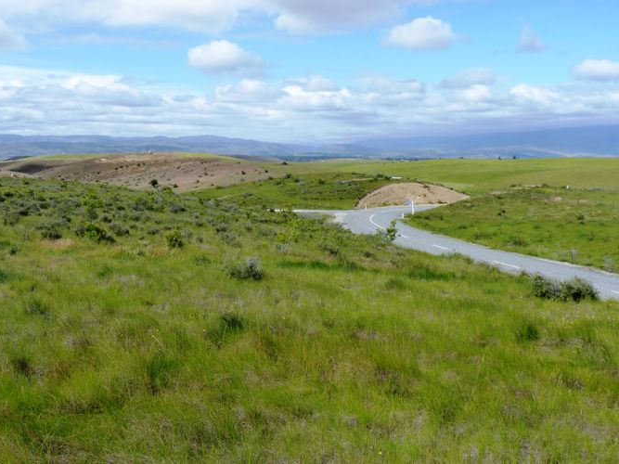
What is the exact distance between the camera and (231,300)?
9704 millimetres

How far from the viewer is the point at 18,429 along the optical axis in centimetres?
421

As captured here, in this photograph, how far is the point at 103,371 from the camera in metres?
5.32

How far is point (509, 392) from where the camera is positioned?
207 inches

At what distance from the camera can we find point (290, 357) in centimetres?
603

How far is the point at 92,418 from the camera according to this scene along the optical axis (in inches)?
176

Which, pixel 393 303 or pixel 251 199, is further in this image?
pixel 251 199

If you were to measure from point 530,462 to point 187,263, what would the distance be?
12229mm

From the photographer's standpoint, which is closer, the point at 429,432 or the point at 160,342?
the point at 429,432

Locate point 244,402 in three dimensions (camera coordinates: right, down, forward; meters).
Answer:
(-0.68, 1.77, 4.77)

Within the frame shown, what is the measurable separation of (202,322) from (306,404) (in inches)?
125

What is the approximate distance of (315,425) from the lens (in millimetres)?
4293

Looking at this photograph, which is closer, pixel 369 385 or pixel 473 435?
pixel 473 435

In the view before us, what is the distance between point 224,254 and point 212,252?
680 mm

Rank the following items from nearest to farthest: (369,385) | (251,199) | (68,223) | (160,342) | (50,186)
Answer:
(369,385) < (160,342) < (68,223) < (50,186) < (251,199)

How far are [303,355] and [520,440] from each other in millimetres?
2746

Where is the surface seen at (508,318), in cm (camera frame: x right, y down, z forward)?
(376, 164, 871)

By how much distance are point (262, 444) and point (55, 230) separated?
18769mm

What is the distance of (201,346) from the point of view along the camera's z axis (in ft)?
20.7

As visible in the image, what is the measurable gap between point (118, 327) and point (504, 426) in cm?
552

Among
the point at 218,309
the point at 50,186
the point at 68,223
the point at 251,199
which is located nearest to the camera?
the point at 218,309

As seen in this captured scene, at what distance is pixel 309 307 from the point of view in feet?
29.8

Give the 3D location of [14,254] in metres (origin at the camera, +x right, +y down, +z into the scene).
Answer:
(-9.62, 0.74, 14.86)
